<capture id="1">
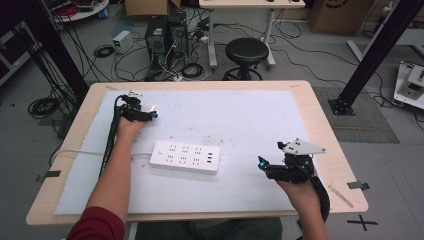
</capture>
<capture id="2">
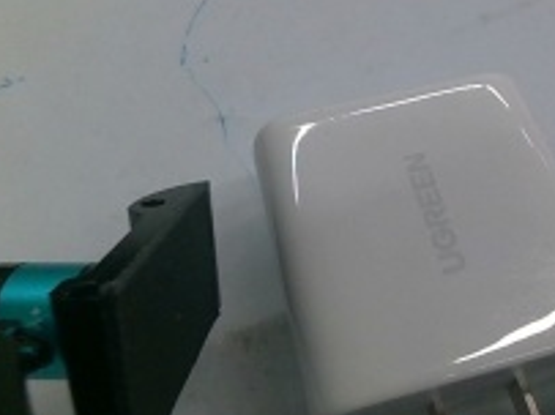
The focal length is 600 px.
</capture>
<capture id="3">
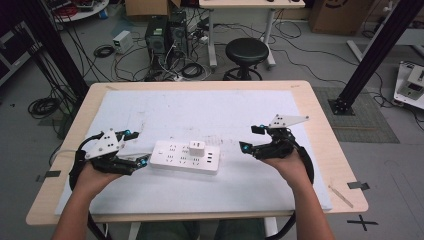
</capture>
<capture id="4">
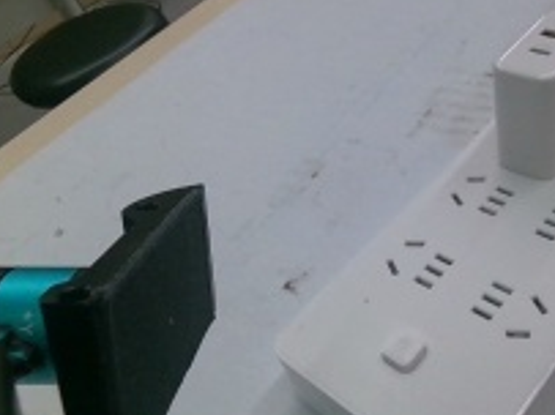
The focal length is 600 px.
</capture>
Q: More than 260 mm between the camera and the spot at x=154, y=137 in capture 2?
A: Nope.
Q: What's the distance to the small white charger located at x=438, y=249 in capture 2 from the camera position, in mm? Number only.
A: 87
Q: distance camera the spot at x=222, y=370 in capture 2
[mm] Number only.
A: 106
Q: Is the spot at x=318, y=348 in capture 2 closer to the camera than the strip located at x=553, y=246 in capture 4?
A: Yep.
